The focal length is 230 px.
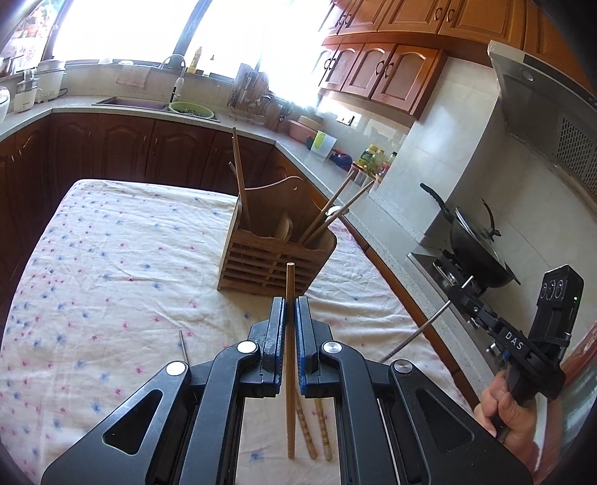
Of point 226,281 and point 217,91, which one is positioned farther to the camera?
point 217,91

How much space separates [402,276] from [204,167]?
1168 mm

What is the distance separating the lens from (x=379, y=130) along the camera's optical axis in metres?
1.29

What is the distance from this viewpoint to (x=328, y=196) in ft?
2.77

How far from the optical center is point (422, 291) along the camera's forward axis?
1.642 feet

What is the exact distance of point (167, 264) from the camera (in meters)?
0.33

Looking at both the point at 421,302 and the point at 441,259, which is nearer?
the point at 421,302

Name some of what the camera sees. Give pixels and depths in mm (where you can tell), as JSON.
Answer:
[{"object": "wooden chopstick", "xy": [290, 358]}, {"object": "wooden utensil holder", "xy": [276, 257], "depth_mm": 320}, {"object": "black wok", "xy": [477, 246], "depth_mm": 499}]

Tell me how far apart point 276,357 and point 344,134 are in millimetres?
1792

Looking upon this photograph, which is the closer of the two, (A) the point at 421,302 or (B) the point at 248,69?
(A) the point at 421,302

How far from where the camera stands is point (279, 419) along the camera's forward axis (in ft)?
0.71

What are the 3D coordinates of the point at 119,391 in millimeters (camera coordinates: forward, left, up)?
(159, 179, -157)

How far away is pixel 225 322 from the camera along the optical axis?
0.30 meters

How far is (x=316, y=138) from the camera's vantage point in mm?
1209

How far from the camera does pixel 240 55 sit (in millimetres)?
1363

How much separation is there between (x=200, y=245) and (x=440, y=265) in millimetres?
730

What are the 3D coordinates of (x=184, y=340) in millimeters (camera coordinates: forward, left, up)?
(253, 129, -121)

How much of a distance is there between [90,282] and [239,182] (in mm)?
260
